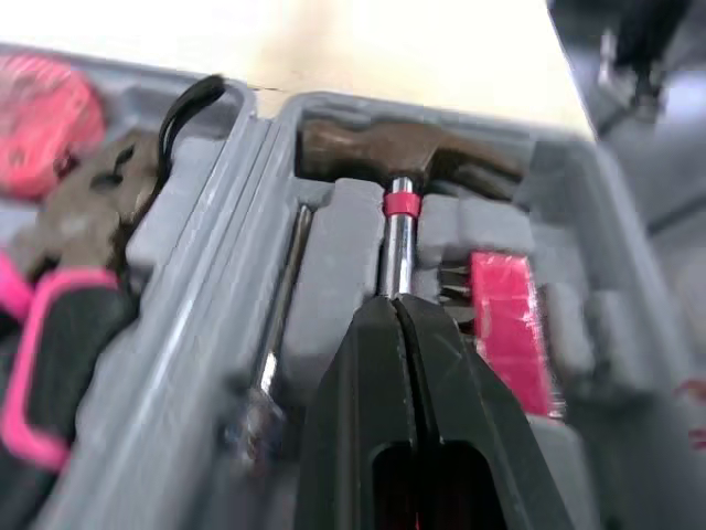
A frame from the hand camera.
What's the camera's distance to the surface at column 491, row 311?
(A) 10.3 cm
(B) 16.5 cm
A
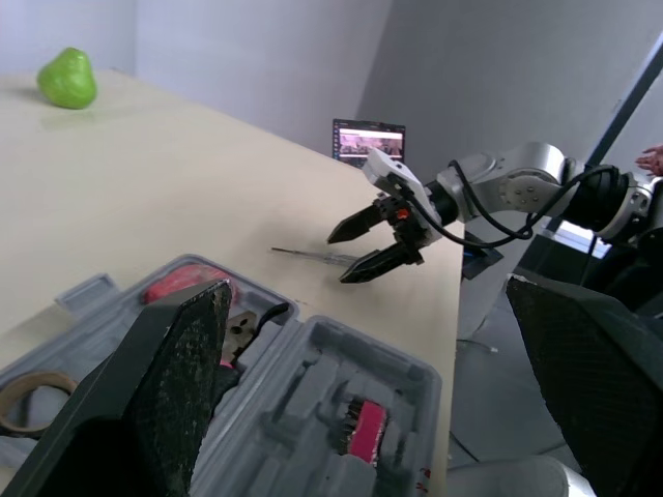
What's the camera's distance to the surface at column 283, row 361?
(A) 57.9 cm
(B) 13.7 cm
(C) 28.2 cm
C
